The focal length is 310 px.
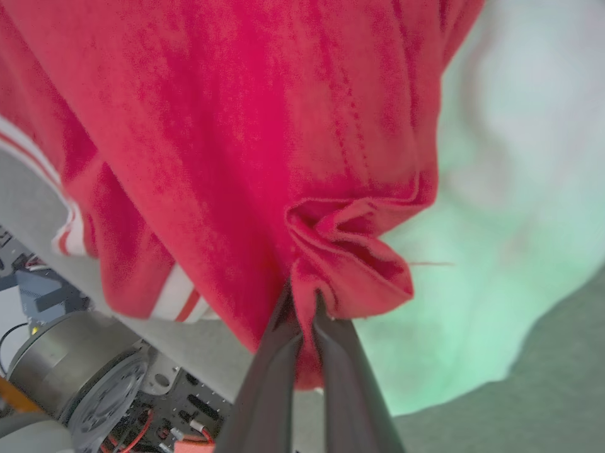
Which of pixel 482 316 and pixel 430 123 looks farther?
pixel 482 316

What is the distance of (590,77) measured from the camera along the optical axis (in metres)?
0.077

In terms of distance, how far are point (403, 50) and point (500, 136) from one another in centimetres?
3.9

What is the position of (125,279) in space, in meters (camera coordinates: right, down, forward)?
(-0.071, 0.021, 0.123)

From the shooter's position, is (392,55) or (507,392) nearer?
(392,55)

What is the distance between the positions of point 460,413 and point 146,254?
5.56 inches

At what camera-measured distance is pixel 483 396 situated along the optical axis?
0.119 metres

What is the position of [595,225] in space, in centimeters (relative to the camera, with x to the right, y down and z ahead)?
(8.6, 0.0, 8.9)

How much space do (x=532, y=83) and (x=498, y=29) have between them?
1.7 cm

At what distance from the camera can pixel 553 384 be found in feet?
0.356

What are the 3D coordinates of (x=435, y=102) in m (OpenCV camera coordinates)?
(0.034, -0.032, 0.079)

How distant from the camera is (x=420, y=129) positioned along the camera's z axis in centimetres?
8.2

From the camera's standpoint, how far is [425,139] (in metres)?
0.083

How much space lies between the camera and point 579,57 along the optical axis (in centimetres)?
7.6

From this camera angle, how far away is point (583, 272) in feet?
0.307

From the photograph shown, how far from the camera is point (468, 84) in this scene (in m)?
0.078

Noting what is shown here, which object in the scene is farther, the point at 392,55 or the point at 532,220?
the point at 532,220

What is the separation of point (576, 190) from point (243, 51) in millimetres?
103

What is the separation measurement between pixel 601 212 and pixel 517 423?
8.7 centimetres

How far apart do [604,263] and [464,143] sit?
5.8 cm

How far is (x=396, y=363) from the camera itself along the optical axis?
4.86 inches
